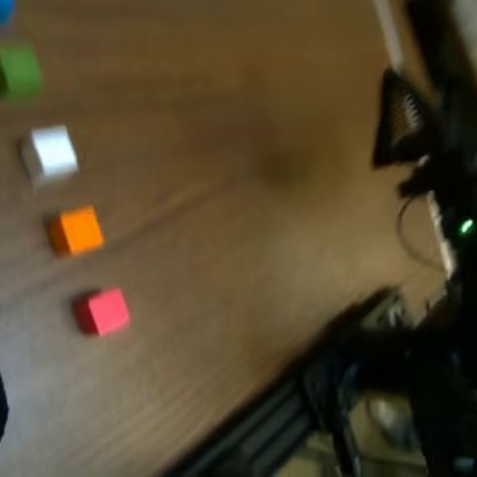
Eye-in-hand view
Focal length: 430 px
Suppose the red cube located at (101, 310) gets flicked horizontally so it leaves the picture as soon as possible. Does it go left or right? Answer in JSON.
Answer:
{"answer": "left"}
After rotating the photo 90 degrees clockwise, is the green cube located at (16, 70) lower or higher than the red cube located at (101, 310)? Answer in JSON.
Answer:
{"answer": "higher"}
